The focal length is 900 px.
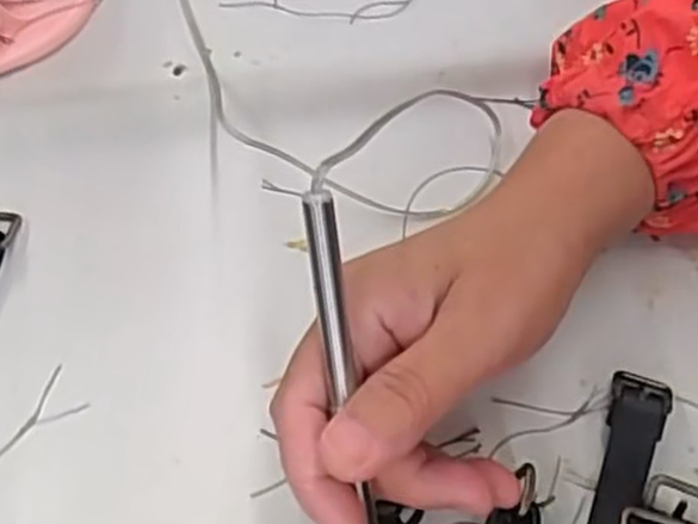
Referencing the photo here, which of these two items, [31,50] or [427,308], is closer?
[427,308]

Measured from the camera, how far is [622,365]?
343 mm

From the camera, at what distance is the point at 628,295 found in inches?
14.04

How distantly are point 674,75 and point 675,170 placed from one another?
0.114ft

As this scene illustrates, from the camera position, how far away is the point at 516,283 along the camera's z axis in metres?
0.28

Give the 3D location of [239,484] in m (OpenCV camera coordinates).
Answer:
(-0.039, 0.078, 0.332)

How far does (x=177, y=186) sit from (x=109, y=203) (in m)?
0.03

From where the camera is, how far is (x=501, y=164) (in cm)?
38.6

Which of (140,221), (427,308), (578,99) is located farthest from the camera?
(140,221)

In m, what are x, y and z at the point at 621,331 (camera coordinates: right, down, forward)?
(0.105, 0.026, 0.349)

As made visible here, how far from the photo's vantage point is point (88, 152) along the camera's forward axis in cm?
37.9

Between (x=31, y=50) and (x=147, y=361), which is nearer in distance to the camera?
(x=147, y=361)

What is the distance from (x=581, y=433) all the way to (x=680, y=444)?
35 mm

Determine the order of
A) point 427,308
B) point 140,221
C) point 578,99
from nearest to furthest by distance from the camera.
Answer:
1. point 427,308
2. point 578,99
3. point 140,221

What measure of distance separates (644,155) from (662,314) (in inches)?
2.81

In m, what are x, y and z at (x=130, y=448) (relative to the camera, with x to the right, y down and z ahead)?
(-0.079, 0.067, 0.337)

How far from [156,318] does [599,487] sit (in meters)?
0.18

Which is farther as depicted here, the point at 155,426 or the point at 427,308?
the point at 155,426

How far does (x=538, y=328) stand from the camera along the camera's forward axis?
0.905 ft

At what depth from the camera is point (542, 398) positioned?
1.120ft

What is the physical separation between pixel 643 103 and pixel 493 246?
8.6 cm

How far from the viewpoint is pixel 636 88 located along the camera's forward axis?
0.32m

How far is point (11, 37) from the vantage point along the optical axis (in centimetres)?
39.3
